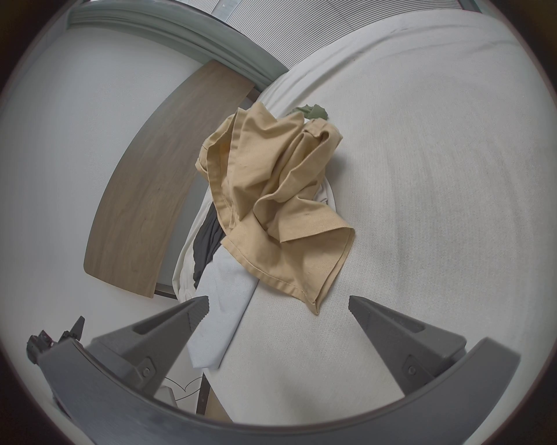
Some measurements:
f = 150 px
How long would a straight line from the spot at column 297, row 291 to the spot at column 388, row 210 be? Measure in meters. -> Looks like 0.127 m.
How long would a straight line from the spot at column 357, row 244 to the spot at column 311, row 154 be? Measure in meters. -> Looks like 0.094 m.
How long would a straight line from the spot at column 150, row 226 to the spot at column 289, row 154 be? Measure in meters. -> Looks like 0.747 m.
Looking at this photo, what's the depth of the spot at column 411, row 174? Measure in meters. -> 0.110 m from the camera.
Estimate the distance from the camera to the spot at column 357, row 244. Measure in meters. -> Maybe 0.135 m.
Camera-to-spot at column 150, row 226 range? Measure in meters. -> Roughly 0.568 m.
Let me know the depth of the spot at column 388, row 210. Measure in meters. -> Approximately 0.121 m.
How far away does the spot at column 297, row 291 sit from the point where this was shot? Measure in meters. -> 0.160 m or so.
